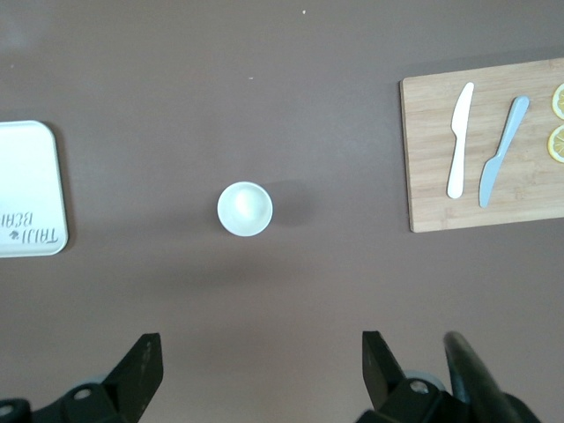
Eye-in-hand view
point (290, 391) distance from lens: 597 millimetres.
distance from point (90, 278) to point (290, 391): 400 millimetres.
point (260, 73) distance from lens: 530 millimetres.
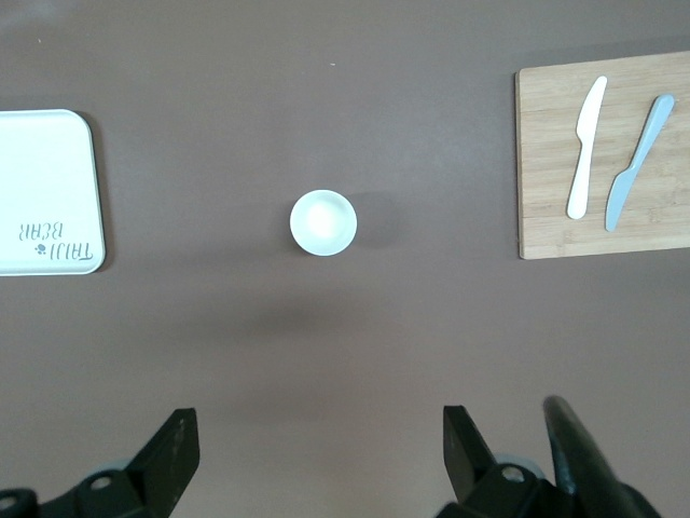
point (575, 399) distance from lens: 589 millimetres.
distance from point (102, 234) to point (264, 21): 359 millimetres.
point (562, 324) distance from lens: 572 millimetres.
